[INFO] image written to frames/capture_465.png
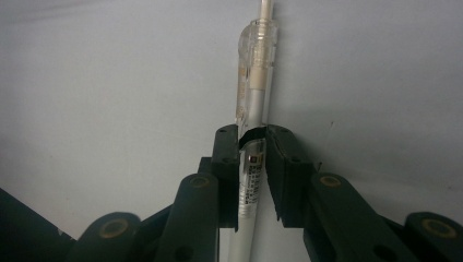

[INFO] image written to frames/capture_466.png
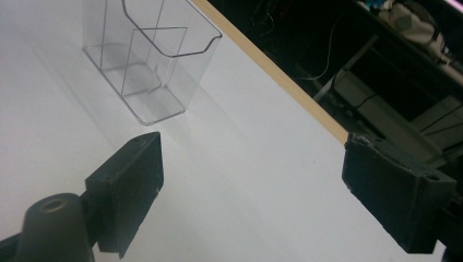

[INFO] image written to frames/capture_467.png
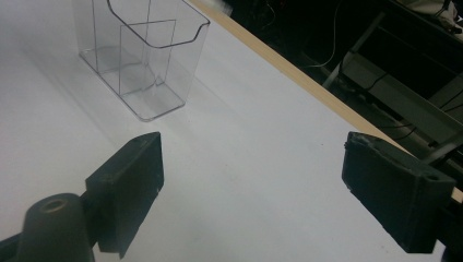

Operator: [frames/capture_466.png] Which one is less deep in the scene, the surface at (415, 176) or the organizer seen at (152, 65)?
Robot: Looks like the surface at (415, 176).
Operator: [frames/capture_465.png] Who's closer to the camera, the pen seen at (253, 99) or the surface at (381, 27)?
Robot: That would be the surface at (381, 27).
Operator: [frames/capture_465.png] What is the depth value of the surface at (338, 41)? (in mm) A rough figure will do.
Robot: The surface at (338, 41) sits about 91 millimeters away.
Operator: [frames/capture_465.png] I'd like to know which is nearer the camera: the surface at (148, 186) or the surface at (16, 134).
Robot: That would be the surface at (148, 186).
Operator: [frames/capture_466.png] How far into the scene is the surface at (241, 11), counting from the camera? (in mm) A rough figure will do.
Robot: 1471 millimeters or so.
